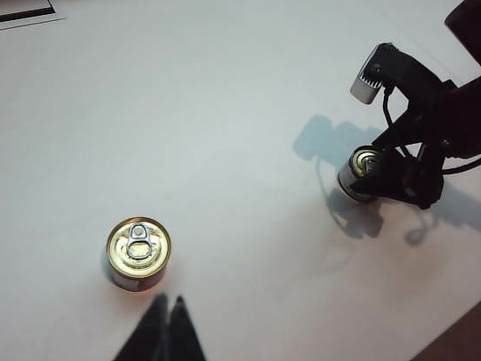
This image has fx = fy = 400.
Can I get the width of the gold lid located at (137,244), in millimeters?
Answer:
My estimate is 51 mm.
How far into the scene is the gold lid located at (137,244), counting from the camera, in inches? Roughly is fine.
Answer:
Roughly 13 in.
